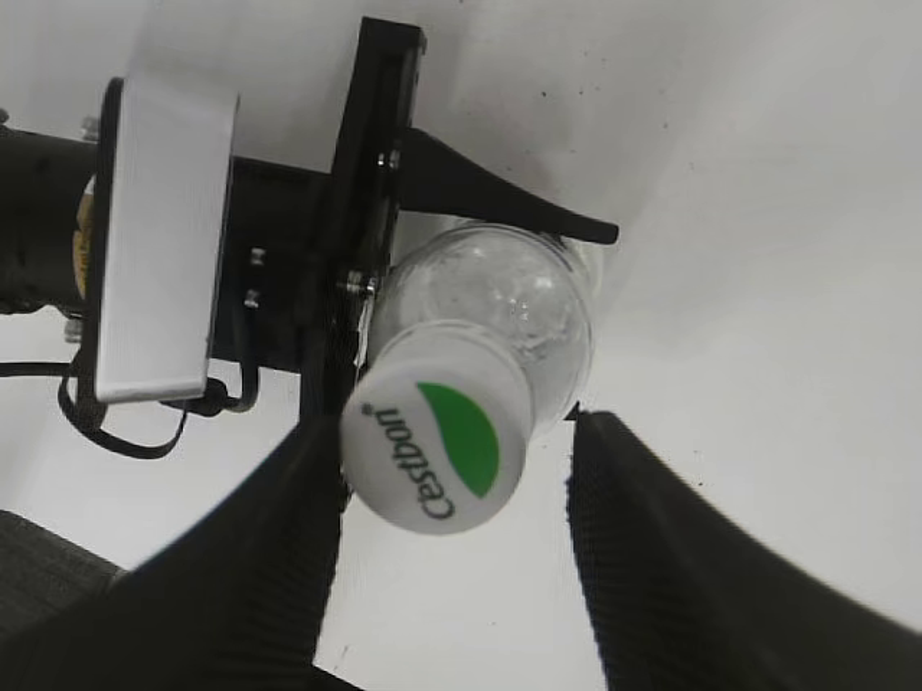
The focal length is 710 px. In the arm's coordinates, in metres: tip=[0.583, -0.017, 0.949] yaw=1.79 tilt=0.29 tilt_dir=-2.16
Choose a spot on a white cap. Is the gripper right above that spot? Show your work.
White cap: pixel (435, 448)
Where the gripper would land: (457, 467)
Offset right in the image ≈ -0.003 m
Offset up in the image ≈ 0.006 m
Image right, in the arm's axes = (cos(yaw), sin(yaw)) = (cos(1.79), sin(1.79)) = (-0.217, 0.976)
Image up, in the arm's axes = (-sin(yaw), cos(yaw)) = (-0.976, -0.217)
Move = offset right × image right + offset up × image up = -0.003 × (-0.217, 0.976) + 0.006 × (-0.976, -0.217) = (-0.005, -0.004) m
Target = tip + move = (0.583, -0.017) + (-0.005, -0.004) = (0.578, -0.021) m
Length of the move = √((-0.005)² + (-0.004)²) = 0.006 m
Lined up (within 0.02 m)? 0.006 < 0.02, so yes
